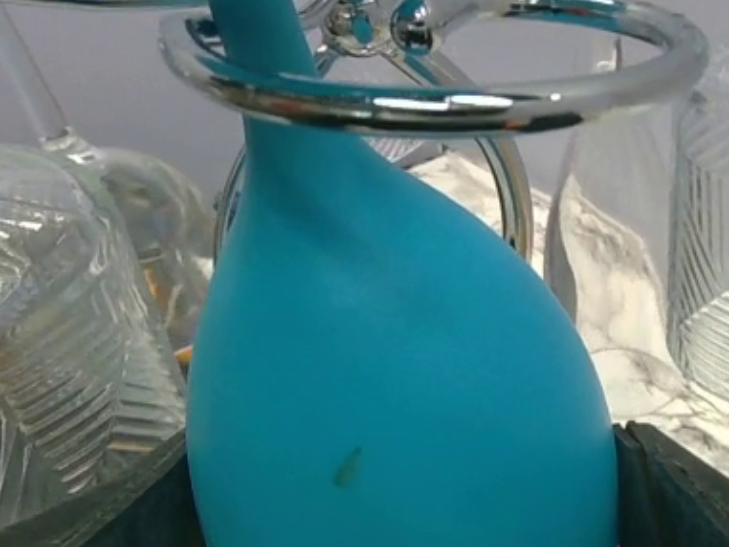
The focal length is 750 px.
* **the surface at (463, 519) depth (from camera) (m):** 0.095
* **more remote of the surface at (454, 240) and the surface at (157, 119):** surface at (157, 119)
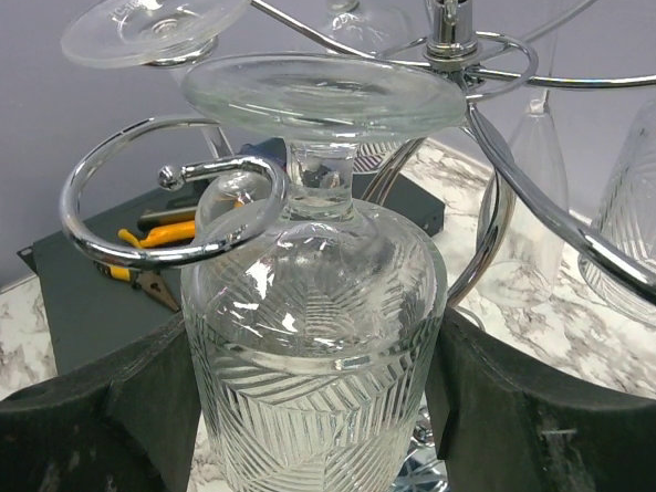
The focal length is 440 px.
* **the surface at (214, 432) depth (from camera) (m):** 0.115
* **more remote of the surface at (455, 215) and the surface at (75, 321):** surface at (455, 215)
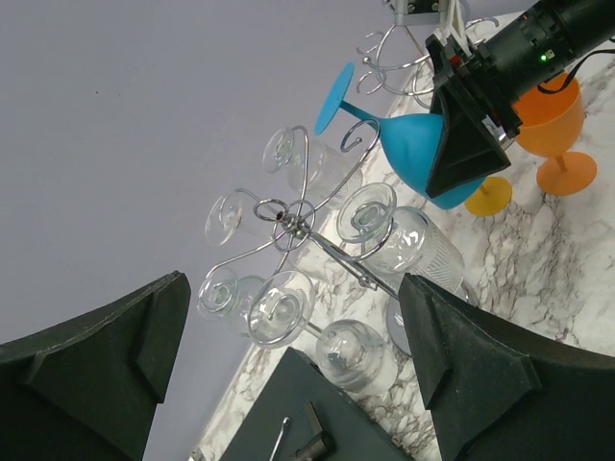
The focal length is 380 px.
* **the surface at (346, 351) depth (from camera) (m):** 0.366
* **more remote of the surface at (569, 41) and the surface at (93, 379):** surface at (569, 41)
